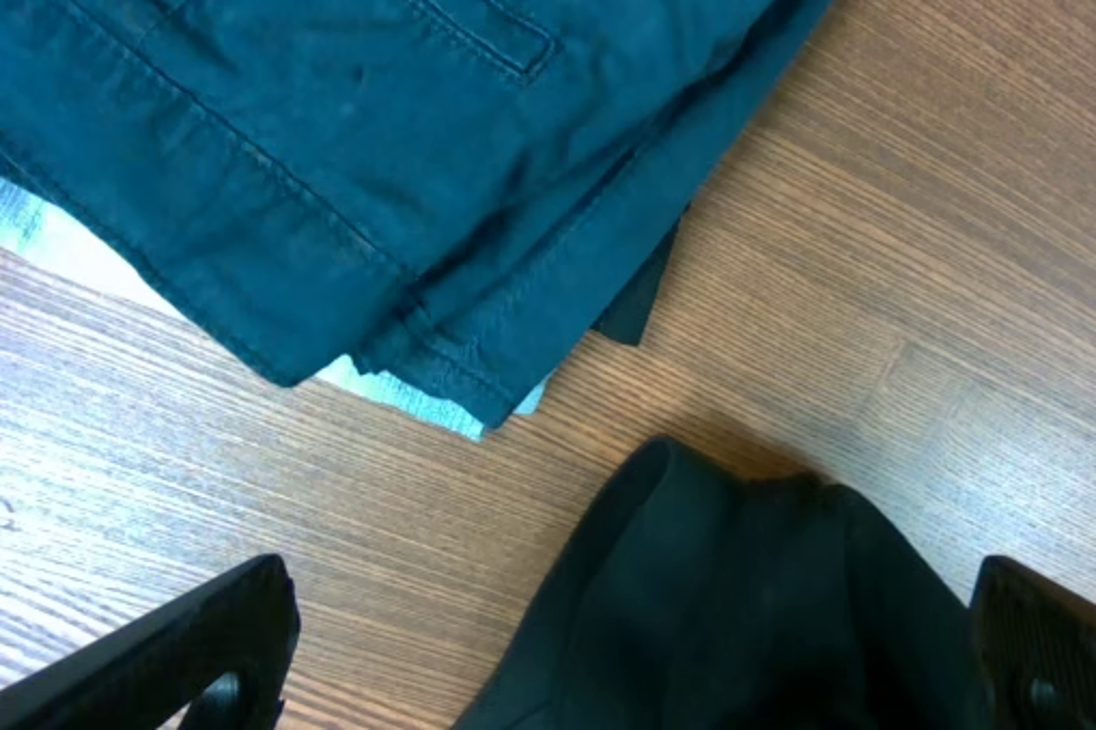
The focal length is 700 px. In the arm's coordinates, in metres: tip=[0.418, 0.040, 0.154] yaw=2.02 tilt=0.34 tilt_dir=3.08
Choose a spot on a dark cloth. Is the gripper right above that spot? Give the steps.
Dark cloth: pixel (386, 147)
Going straight down, the gripper lands at: (559, 363)
Offset right in the image ≈ -0.044 m
Offset up in the image ≈ 0.067 m
Image right, in the arm's axes = (cos(yaw), sin(yaw)) = (cos(2.02), sin(2.02)) = (-0.434, 0.901)
Image up, in the arm's axes = (-sin(yaw), cos(yaw)) = (-0.901, -0.434)
Move = offset right · image right + offset up · image up = -0.044 · (-0.434, 0.901) + 0.067 · (-0.901, -0.434) = (-0.041, -0.069) m
Target = tip + move = (0.418, 0.040) + (-0.041, -0.069) = (0.377, -0.029) m
Length of the move = √((-0.041)² + (-0.069)²) = 0.080 m
Lined up (within 0.02 m)? 0.080 ≥ 0.02, so no
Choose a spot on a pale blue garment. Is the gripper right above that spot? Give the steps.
Pale blue garment: pixel (22, 222)
Going straight down, the gripper lands at: (559, 363)
Offset right in the image ≈ -0.159 m
Offset up in the image ≈ 0.049 m
Image right, in the arm's axes = (cos(yaw), sin(yaw)) = (cos(2.02), sin(2.02)) = (-0.434, 0.901)
Image up, in the arm's axes = (-sin(yaw), cos(yaw)) = (-0.901, -0.434)
Move = offset right · image right + offset up · image up = -0.159 · (-0.434, 0.901) + 0.049 · (-0.901, -0.434) = (0.025, -0.165) m
Target = tip + move = (0.418, 0.040) + (0.025, -0.165) = (0.443, -0.125) m
Length of the move = √(0.025² + (-0.165)²) = 0.167 m
Lined up (within 0.02 m)? 0.167 ≥ 0.02, so no
